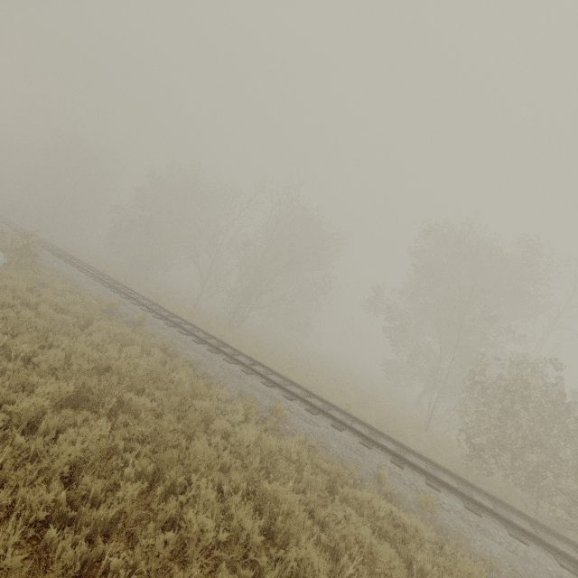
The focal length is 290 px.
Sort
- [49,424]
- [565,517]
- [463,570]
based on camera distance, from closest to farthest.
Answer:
[49,424], [463,570], [565,517]

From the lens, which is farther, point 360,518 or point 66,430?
point 360,518

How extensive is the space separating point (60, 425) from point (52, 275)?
12.3m

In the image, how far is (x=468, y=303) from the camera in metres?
17.6

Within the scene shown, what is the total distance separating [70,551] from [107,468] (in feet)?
5.85

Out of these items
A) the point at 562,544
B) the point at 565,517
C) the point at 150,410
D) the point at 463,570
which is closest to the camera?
the point at 463,570

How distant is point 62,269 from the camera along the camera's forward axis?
1700cm

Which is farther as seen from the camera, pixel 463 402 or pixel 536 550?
pixel 463 402

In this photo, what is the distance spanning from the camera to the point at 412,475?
825 centimetres

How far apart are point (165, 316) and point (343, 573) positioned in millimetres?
12613

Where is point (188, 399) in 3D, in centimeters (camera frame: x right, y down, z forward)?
(-274, 301, 786)

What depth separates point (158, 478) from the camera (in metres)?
4.69

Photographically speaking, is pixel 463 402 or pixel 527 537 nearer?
pixel 527 537

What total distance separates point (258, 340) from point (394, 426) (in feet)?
39.8

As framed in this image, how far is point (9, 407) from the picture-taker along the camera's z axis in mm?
4430

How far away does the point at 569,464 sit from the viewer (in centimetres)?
1037

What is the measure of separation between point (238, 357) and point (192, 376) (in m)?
4.51

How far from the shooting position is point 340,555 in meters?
4.79

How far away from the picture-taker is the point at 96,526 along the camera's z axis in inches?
139

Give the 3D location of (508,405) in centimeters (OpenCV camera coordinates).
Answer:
(944, 502, 1241)

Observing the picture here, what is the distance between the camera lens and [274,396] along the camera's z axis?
10188 mm

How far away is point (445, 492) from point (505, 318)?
21.3 metres

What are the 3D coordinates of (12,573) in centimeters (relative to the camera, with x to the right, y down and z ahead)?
(-256, 263, 267)
